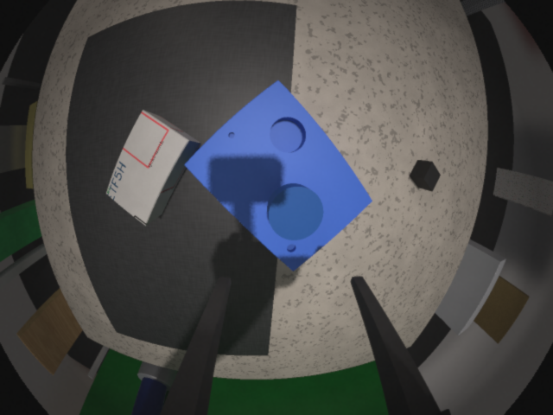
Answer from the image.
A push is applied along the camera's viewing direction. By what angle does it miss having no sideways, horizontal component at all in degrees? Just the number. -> 17
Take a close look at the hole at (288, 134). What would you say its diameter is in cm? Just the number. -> 2.5
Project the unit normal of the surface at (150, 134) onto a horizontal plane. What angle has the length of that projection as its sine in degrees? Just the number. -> 0
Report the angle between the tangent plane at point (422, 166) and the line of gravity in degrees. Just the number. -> 0
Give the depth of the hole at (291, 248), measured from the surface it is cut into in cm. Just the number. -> 0.4
